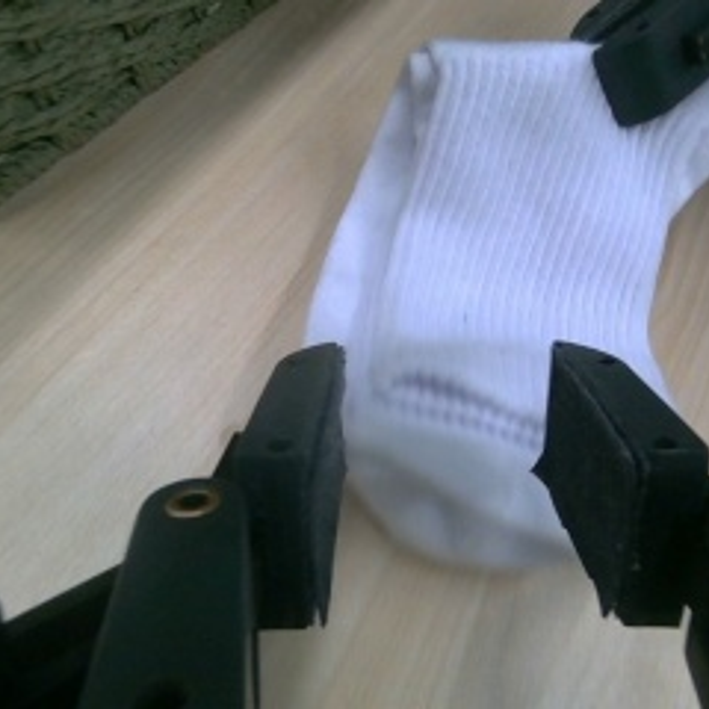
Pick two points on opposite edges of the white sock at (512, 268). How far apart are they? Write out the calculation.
Actual size ≈ 12.3 cm
Endpoints: (428, 555), (579, 45)
Size in the image = √((579 − 428)² + (555 − 45)²) = 532 px
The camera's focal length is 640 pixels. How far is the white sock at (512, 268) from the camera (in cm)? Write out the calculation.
Distance = focal length × actual size / size in the image = 640 × 12.3 / 532 = 14.8 cm
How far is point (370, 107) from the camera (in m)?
0.20
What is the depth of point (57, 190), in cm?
15.7
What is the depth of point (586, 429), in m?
0.09
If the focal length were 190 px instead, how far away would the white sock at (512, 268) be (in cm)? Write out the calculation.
Distance = focal length × actual size / size in the image = 190 × 12.3 / 532 = 4.4 cm
